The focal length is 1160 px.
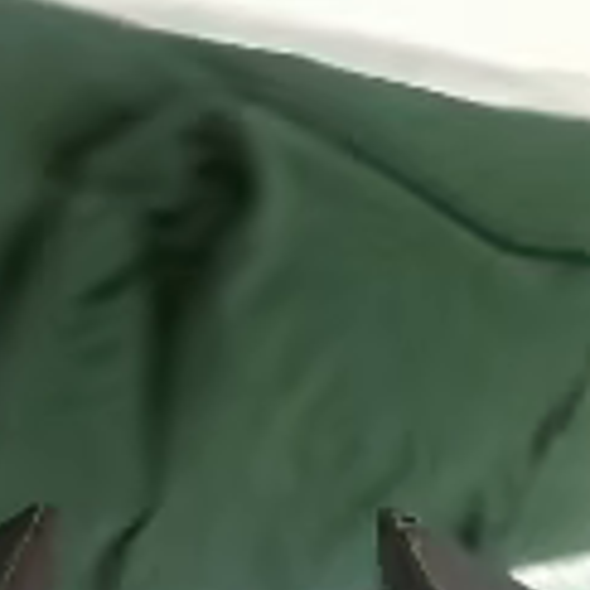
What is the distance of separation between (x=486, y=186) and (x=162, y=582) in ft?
0.54

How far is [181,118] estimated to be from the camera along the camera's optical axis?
0.30 meters

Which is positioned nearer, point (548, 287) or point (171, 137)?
point (171, 137)

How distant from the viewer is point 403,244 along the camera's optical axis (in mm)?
366

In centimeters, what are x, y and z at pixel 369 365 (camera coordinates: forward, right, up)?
(37.3, 2.4, -2.2)

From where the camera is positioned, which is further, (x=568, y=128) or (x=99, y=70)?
(x=568, y=128)

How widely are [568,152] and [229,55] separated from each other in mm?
148

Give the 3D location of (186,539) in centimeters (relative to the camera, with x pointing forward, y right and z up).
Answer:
(35.0, -3.3, -7.5)

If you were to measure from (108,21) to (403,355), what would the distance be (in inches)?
6.08

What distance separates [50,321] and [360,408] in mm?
120

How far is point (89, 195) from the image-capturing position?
291 millimetres

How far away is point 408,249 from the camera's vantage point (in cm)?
36.8

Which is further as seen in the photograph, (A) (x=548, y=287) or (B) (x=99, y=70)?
(A) (x=548, y=287)

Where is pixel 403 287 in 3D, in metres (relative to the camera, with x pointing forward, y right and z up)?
(0.372, 0.034, 0.002)

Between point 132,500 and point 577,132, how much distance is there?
196 mm

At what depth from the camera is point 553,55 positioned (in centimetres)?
38.8

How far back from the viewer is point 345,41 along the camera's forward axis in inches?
13.02

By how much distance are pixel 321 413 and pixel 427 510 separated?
0.240ft

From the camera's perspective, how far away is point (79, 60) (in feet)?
0.92

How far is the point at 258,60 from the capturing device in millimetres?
312

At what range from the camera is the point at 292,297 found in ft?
1.12
